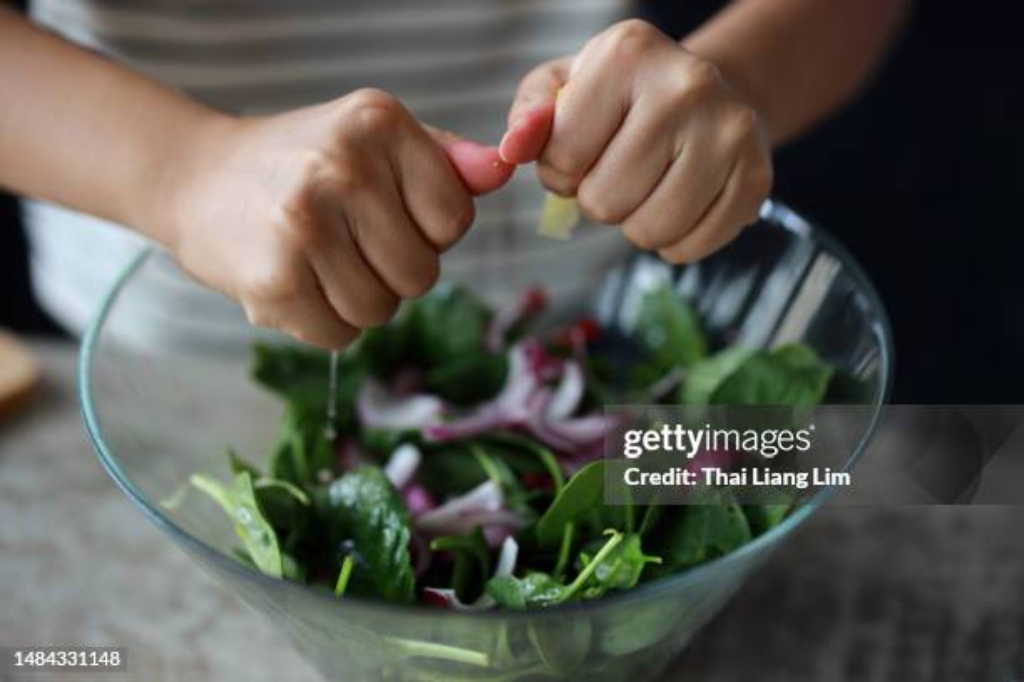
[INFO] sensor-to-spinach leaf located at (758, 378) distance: 62.8 cm
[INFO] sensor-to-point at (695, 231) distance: 58.3 cm
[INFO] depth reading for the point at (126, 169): 60.0 cm
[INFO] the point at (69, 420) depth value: 75.0 cm
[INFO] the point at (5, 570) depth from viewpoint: 68.4 cm
